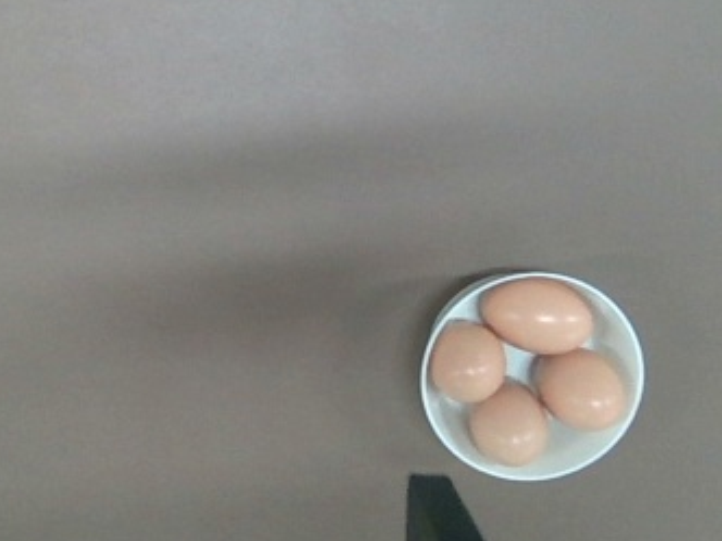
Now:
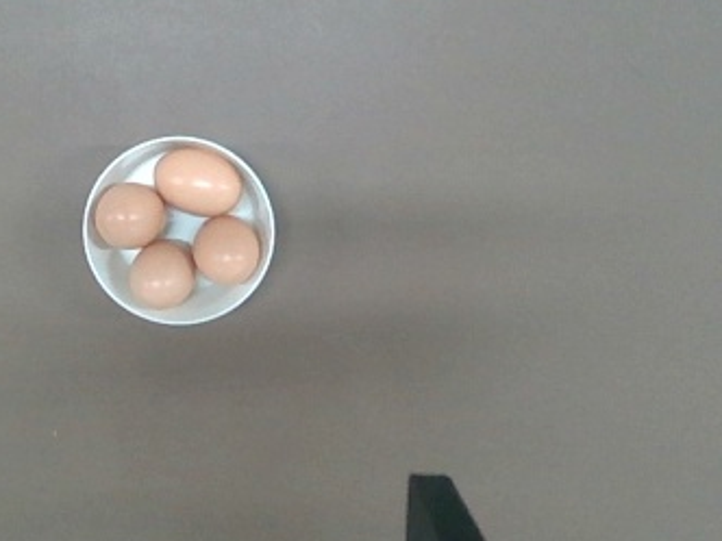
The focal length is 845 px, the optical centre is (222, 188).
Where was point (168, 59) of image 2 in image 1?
[479, 178]
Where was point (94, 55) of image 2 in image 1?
[395, 182]
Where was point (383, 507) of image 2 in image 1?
out of view
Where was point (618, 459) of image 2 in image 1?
out of view
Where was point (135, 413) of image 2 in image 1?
out of view
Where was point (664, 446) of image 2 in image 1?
out of view
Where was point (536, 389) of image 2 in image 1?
out of view
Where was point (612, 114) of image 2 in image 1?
out of view
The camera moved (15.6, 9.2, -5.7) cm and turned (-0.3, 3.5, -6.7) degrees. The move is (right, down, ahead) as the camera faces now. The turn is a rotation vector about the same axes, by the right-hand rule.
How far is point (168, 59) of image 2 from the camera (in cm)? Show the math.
In image 1: (479, 178)
Lens distortion: small
Corrected for the turn = (479, 178) rotated by (0.3, -3.5, 6.7) degrees = (423, 200)
Shift in x = 423 - 168 = 255 px
Pixels from centre = 423 - 222 = 201 px
Depth = (focal length * move right - pixels from centre * move ahead) / shift = (845 * 15.6 - 201 * (-5.7)) / 255 = (13182 - (-1145.7)) / 255 = 14327.7 / 255 = 56.2 cm
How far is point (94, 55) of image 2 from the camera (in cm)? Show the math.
In image 1: (395, 182)
Lens distortion: small
Corrected for the turn = (395, 182) rotated by (0.3, -3.5, 6.7) degrees = (342, 195)
Shift in x = 342 - 94 = 248 px
Pixels from centre = 342 - 222 = 120 px
Depth = (focal length * move right - pixels from centre * move ahead) / shift = (845 * 15.6 - 120 * (-5.7)) / 248 = (13182 - (-684)) / 248 = 13866 / 248 = 55.9 cm
